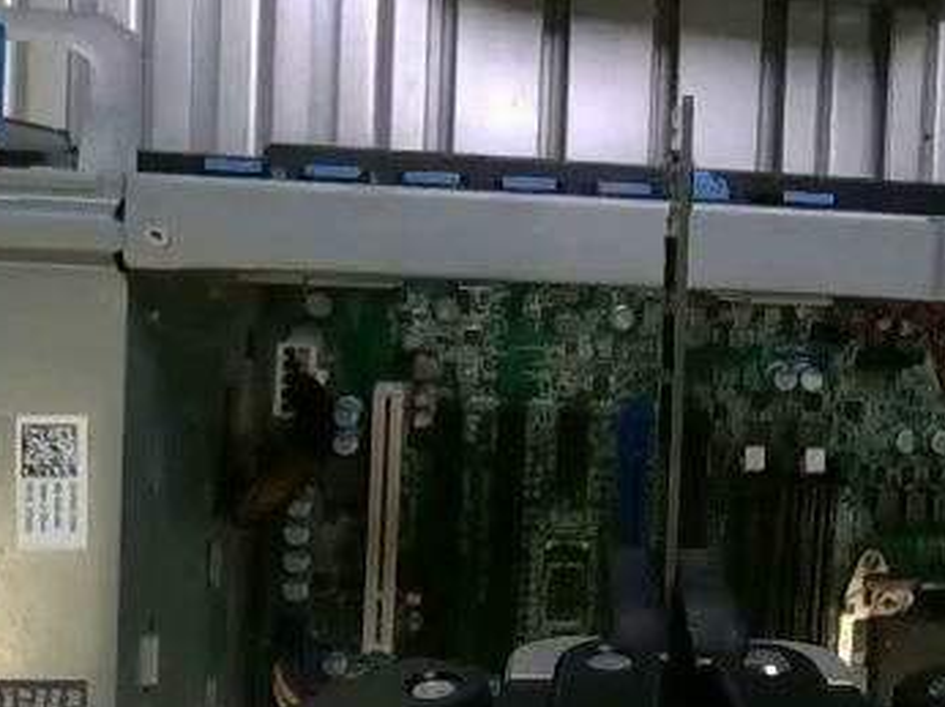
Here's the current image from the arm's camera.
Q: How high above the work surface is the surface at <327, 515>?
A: 2.0 centimeters.
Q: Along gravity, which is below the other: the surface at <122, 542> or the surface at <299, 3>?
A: The surface at <299, 3>.
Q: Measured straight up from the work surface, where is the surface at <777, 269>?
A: 17.1 centimeters.
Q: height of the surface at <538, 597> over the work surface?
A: 2.1 centimeters.
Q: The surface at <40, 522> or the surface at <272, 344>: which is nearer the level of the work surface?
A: The surface at <272, 344>.
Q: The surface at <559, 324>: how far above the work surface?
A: 2.1 centimeters.
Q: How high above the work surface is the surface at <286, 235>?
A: 17.0 centimeters.
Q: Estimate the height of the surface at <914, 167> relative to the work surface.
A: 0.0 centimeters.
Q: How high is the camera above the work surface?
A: 37.6 centimeters.
